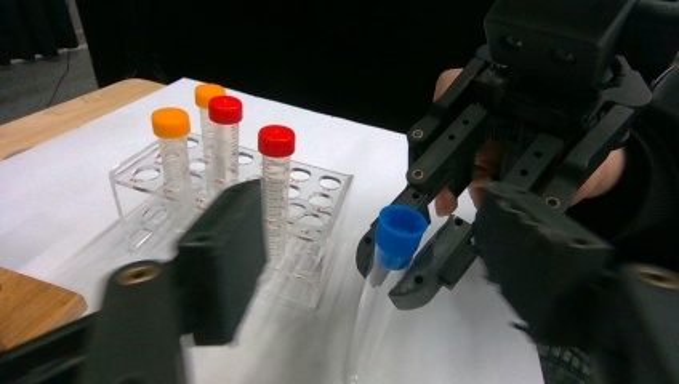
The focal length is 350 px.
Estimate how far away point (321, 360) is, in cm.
22.5
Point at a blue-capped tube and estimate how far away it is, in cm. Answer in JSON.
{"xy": [402, 221], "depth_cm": 12.0}
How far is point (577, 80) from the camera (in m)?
0.136
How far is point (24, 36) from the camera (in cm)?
178.9
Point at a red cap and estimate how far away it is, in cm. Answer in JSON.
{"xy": [276, 135], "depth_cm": 19.4}
